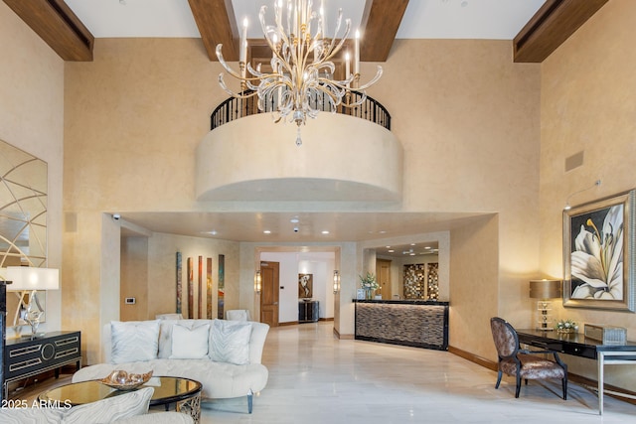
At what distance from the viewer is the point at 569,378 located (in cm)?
698

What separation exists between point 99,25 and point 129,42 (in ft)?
1.72

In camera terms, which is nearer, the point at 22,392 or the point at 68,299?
the point at 22,392

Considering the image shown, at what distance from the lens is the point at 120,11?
7621 millimetres

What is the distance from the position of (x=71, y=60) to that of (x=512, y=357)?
8.42 metres

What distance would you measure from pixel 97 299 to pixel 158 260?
10.8 ft

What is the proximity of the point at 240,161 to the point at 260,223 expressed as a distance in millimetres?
3055

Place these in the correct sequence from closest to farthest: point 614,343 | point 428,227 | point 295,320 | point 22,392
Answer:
1. point 614,343
2. point 22,392
3. point 428,227
4. point 295,320

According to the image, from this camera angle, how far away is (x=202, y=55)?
8.25 m

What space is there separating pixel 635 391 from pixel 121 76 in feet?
29.1

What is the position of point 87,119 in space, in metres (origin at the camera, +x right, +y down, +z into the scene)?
(-3.95, -1.59, 8.12)

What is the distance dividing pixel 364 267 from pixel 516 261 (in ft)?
17.9

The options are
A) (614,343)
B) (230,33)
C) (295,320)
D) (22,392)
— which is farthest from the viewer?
(295,320)

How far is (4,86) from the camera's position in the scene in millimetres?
6594

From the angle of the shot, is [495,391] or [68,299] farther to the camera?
[68,299]

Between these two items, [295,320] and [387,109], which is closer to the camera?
[387,109]

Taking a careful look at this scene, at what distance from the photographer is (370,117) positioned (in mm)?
8164

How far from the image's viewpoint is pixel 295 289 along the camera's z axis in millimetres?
16422

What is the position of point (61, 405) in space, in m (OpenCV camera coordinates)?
(-2.23, 1.68, 4.10)

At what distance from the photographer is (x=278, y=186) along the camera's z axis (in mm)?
6871

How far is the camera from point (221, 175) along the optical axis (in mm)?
6918

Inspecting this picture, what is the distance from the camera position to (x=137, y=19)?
25.7 ft

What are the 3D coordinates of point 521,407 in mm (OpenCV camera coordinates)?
(2449, 2359, 5699)
